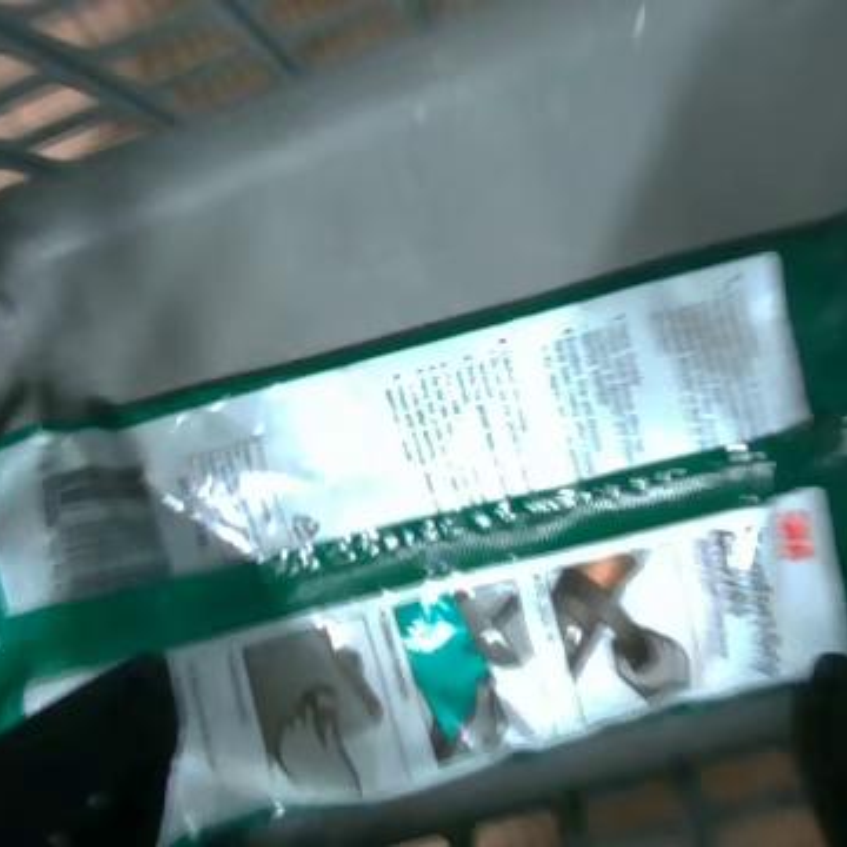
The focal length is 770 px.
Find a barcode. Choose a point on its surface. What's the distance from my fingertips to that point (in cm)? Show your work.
Where the fingertips would meet: pixel (473, 694), depth: about 9.5 cm
Barcode: pixel (102, 514), depth: about 22.0 cm
Forward = object depth - fingertip depth = 22.0 - 9.5 = 12.5 cm
Right of the fingertips: about -10.9 cm
Down from the fingertips: about -0.8 cm
Distance = sqrt(forward^2 + right^2 + down^2) = sqrt(12.5^2 + (-10.9)^2 + (-0.8)^2) = 16.6 cm
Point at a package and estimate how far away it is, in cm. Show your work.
Pixel: (514, 528)
Edges: (394, 339), (501, 754)
Apparent size = sqrt((501 - 394)^2 + (754 - 339)^2) = 429 px
Real size: about 13.2 cm
Depth = focal length * real size / apparent size = 770 * 13.2 / 429 = 23.7 cm
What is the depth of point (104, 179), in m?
0.218
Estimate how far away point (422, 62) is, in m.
0.209
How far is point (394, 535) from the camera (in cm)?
22.9
